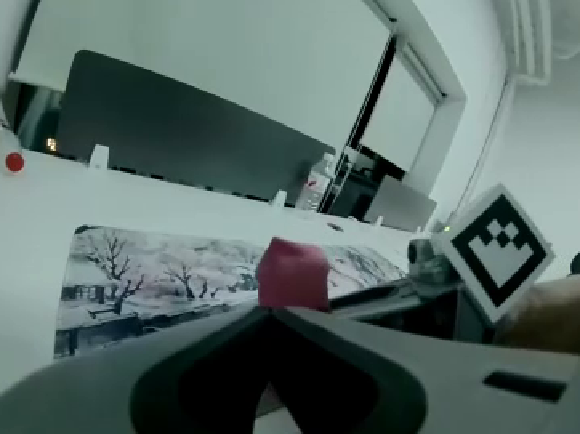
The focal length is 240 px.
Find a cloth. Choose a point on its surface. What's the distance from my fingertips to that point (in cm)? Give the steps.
Where the fingertips would meet: at (286, 303), depth: about 11.0 cm
Cloth: at (294, 273), depth: about 19.0 cm
Forward = object depth - fingertip depth = 19.0 - 11.0 = 8.0 cm
Right of the fingertips: about 1.1 cm
Down from the fingertips: about 1.2 cm
Straight-line distance = sqrt(forward^2 + right^2 + down^2) = sqrt(8.0^2 + 1.1^2 + 1.2^2) = 8.2 cm
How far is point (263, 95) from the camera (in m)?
0.836
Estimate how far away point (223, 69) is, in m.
0.730
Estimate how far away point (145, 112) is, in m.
0.507
